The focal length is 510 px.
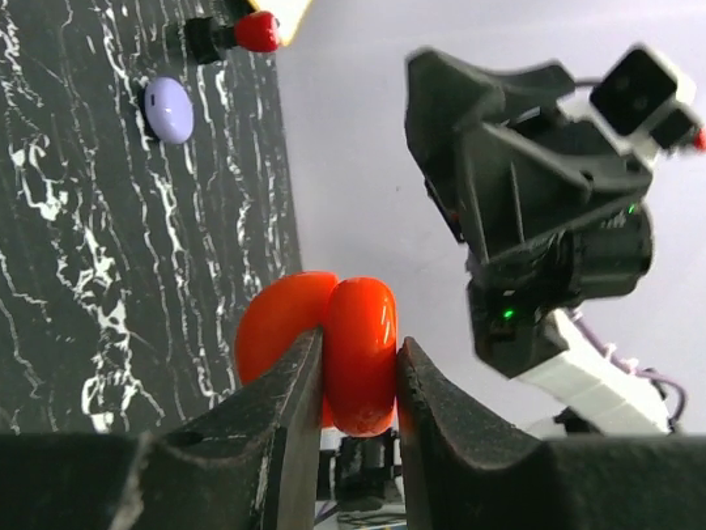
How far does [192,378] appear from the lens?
16.61 inches

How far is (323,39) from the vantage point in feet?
2.566

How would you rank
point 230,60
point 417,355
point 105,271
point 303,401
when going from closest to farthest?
1. point 303,401
2. point 417,355
3. point 105,271
4. point 230,60

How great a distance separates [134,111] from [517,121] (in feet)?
0.864

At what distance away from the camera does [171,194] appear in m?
0.417

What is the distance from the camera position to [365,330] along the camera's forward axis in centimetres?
13.4

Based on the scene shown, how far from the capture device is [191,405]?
415 mm

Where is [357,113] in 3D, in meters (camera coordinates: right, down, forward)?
(0.007, -0.234, 0.797)

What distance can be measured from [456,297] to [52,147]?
66.0 centimetres

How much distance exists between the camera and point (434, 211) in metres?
0.813

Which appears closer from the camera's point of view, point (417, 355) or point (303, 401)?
point (303, 401)

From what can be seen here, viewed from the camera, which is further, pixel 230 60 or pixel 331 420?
pixel 230 60

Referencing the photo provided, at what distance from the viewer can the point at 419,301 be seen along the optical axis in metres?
0.850

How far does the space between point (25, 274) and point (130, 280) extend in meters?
0.090

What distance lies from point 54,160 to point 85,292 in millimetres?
76

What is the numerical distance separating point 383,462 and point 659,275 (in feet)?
1.727

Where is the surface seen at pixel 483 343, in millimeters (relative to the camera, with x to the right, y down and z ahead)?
(102, 62, 398)

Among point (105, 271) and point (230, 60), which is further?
point (230, 60)

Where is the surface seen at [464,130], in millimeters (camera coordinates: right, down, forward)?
(45, -54, 206)

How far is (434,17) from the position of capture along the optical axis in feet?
2.484

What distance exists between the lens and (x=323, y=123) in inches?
31.68

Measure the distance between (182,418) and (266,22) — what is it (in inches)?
13.75

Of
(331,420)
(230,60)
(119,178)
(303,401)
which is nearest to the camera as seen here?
(303,401)
